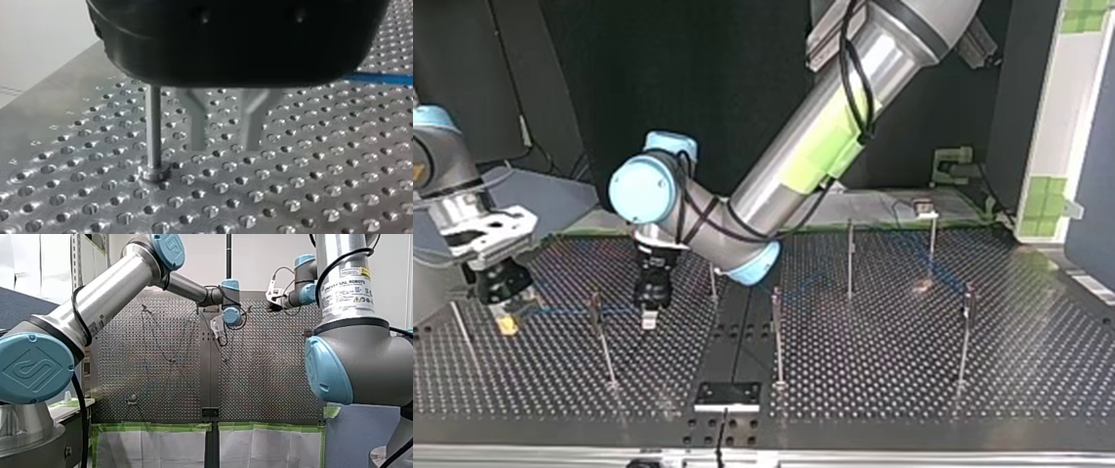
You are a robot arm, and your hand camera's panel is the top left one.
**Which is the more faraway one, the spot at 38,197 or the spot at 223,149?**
spot at 223,149

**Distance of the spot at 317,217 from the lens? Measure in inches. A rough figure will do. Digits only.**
9

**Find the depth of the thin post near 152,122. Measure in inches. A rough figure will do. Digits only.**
9

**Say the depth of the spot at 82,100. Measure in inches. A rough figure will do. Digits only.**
13

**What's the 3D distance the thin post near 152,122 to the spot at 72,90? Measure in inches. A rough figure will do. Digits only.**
5

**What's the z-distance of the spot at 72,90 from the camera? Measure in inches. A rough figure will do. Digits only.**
13

